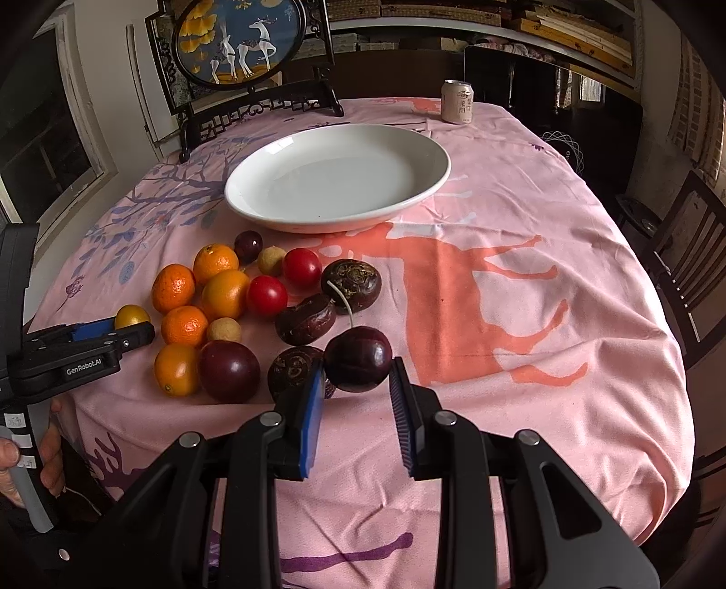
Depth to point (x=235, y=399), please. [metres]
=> It's 0.141 metres away.
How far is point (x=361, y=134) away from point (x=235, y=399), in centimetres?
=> They're about 37.3 centimetres apart.
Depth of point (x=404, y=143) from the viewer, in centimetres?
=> I'd estimate 32.8 centimetres.
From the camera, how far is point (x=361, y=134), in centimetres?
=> 35.9 centimetres or so.
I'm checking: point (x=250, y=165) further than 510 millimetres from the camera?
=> Nope
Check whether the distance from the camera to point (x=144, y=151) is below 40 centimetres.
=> Nope
